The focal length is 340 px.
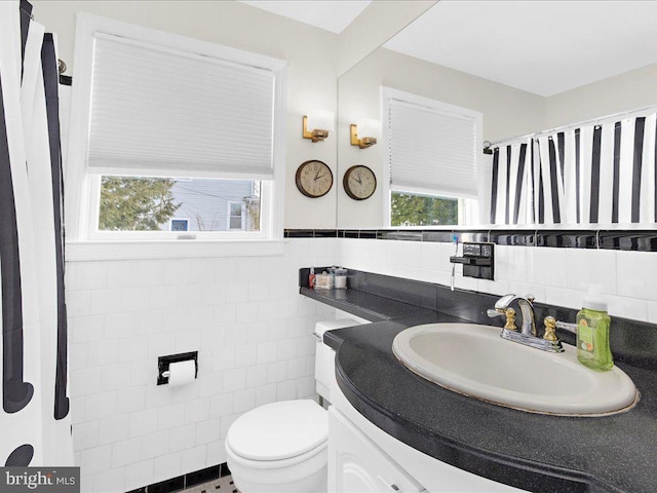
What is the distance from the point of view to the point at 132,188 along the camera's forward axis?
174cm

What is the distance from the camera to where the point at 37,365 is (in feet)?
2.97

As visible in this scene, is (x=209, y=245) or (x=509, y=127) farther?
(x=209, y=245)

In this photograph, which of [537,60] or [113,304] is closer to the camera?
[537,60]

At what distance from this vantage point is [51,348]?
3.50 feet

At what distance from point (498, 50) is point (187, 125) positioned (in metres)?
1.45

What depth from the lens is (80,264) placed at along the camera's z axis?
4.99ft

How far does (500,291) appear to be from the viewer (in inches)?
47.5

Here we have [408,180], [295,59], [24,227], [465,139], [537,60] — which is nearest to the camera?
[24,227]

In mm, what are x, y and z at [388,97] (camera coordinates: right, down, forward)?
(316, -787, 1798)

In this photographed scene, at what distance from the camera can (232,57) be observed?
1.86 m

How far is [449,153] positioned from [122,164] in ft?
4.95

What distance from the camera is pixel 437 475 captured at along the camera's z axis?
0.63m

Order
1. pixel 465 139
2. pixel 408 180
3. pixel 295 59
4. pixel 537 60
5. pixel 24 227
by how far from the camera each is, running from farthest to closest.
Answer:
pixel 295 59, pixel 408 180, pixel 465 139, pixel 537 60, pixel 24 227

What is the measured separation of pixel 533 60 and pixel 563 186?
0.47 metres

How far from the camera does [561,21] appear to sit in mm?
1076

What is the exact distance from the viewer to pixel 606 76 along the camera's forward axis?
0.98 meters

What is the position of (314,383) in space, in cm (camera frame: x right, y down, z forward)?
(-8, 83, 207)

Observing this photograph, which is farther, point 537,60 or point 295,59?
point 295,59

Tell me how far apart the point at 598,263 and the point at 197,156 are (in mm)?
1743

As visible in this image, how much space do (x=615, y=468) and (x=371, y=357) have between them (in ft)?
1.71

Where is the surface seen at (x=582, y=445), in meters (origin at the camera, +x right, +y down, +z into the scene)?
(0.40, 0.31, 0.53)

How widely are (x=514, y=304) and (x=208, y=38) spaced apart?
1.93m
